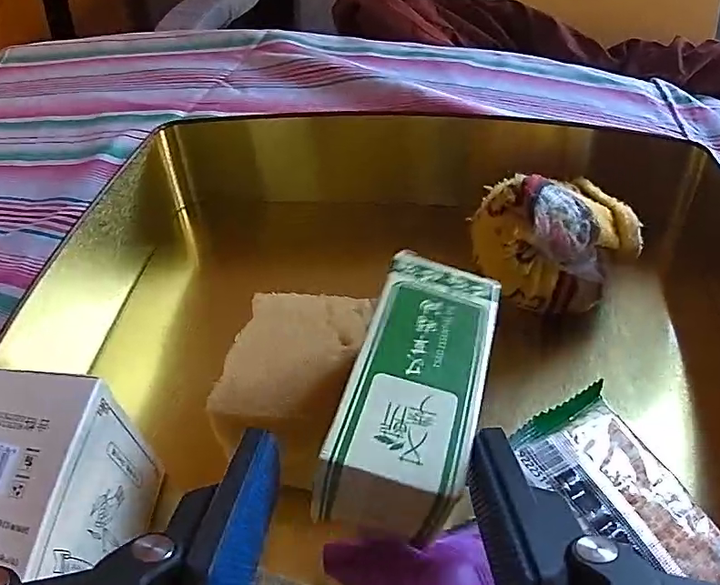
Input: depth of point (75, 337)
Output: That's 20 centimeters.
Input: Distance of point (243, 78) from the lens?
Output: 40 centimeters, roughly.
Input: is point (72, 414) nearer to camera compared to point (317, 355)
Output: yes
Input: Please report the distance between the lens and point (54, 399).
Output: Close to 14 centimeters.
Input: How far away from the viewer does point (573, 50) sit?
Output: Its depth is about 47 centimeters.
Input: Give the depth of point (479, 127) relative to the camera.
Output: Around 25 centimeters.
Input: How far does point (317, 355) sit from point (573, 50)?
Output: Roughly 44 centimeters.
